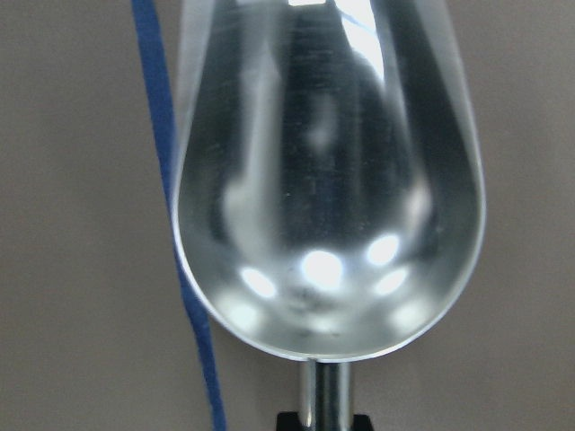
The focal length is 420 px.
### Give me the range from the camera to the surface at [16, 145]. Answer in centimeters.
17.2

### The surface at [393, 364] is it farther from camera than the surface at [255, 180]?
yes

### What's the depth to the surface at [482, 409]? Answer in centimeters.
18.7

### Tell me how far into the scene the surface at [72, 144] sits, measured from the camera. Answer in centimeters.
17.2

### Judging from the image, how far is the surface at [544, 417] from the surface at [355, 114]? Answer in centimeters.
16.1

